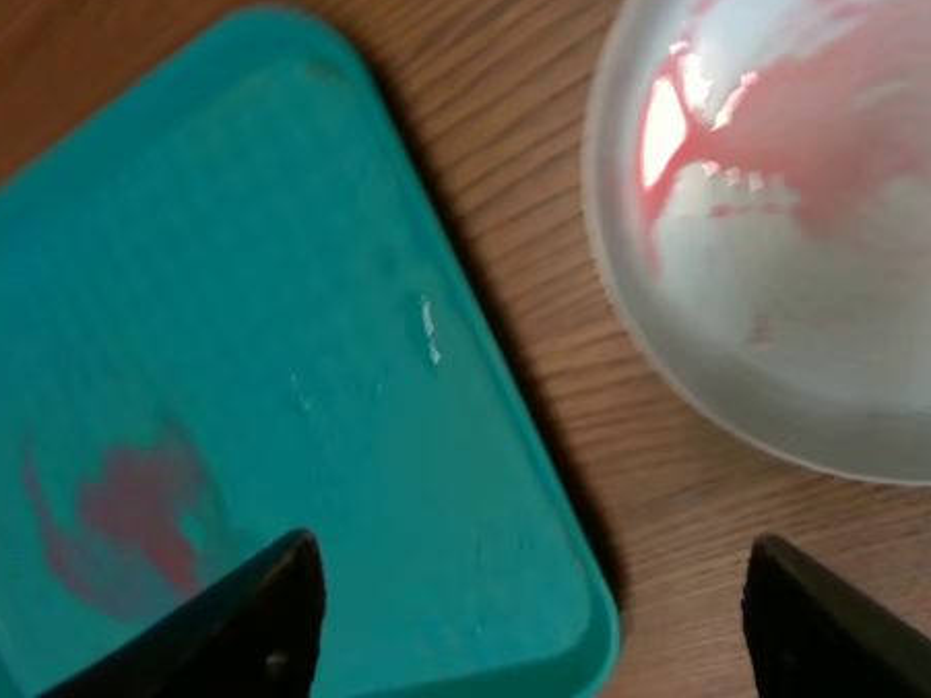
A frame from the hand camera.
1. Measure the sideways offset of the round white plate at pixel (909, 347) from the jaws.
Estimate: 0.118 metres right.
2. Checking: how far is the round white plate at pixel (909, 347) from my camera right now?
It's 0.209 metres away.
